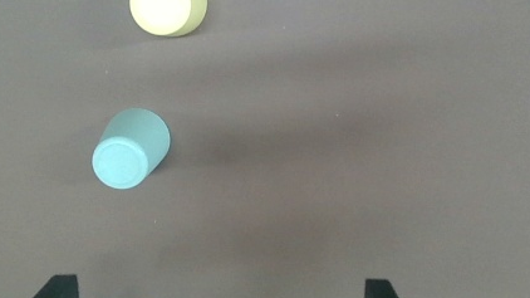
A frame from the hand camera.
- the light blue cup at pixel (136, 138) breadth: 0.067 m
